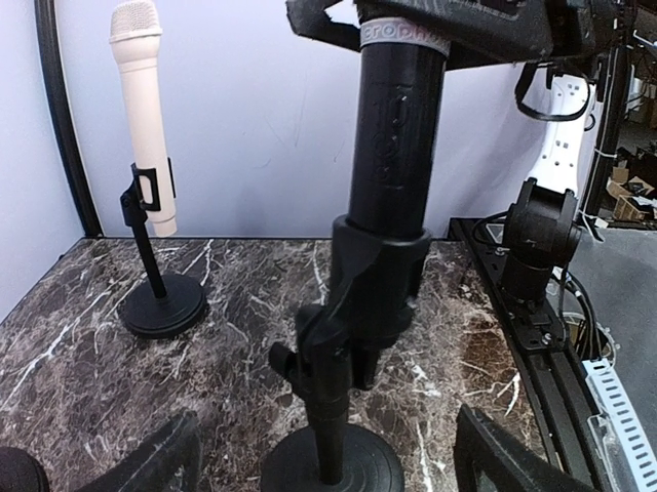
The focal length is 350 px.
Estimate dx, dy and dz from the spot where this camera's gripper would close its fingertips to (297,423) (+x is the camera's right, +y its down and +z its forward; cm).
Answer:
(-2.3, 10.3, 19.5)

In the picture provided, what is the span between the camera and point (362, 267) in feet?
0.44

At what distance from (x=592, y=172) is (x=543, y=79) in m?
0.20

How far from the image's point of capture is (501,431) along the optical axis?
0.239ft

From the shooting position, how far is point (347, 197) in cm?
59.5

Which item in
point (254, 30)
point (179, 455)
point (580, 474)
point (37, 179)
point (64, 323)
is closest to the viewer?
point (179, 455)

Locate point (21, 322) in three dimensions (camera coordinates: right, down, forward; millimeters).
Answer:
(-444, 111, 384)

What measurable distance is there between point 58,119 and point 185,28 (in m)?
0.31

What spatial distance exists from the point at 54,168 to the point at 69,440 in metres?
0.52

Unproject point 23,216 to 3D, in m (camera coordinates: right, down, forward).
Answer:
(-0.518, -0.054, 0.461)

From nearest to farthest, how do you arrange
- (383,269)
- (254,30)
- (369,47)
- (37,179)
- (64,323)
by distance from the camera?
1. (369,47)
2. (383,269)
3. (64,323)
4. (254,30)
5. (37,179)

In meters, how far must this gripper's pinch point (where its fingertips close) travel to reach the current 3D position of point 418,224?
0.09

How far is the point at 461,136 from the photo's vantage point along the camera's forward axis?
20.56 inches

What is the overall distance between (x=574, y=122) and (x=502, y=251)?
0.22 m

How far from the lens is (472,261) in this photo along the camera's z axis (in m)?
0.48

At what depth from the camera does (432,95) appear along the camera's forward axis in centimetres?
11.6

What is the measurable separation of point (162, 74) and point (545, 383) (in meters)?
0.68

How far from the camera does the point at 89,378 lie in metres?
0.32

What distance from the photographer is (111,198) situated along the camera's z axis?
627 mm

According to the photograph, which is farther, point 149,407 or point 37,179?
point 37,179

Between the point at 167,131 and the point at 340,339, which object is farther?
the point at 167,131

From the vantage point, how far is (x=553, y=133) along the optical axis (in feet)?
1.11

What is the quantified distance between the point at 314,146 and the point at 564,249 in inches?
15.56

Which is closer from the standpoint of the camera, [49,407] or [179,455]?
[179,455]

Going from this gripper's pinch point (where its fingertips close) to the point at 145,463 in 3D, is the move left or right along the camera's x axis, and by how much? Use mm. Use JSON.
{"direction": "left", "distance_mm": 42}

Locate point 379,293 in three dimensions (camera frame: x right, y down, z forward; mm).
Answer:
(23, 18, 137)

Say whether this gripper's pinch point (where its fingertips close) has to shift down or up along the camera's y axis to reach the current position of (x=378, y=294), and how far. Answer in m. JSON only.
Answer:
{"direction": "up", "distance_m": 0.035}
